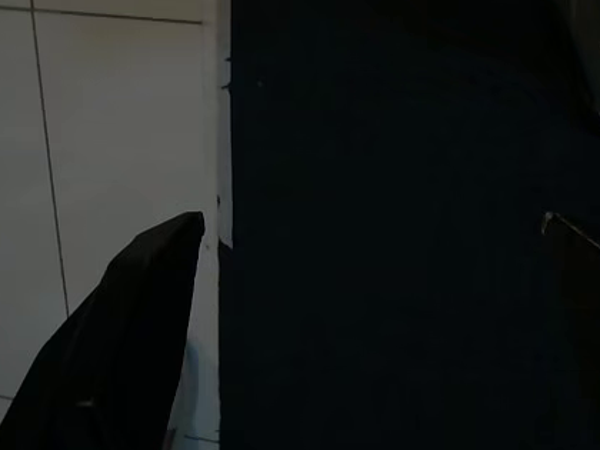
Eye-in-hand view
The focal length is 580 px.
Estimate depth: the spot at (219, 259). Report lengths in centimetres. Close to 67.9 cm.
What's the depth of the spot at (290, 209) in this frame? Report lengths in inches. I'd estimate 24.8 in.
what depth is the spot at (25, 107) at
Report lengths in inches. 27.7 in.
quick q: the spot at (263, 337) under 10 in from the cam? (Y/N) N
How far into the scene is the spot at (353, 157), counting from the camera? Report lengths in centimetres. Depth: 59.0 cm.
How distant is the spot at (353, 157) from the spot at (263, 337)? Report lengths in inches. roughly 9.8 in
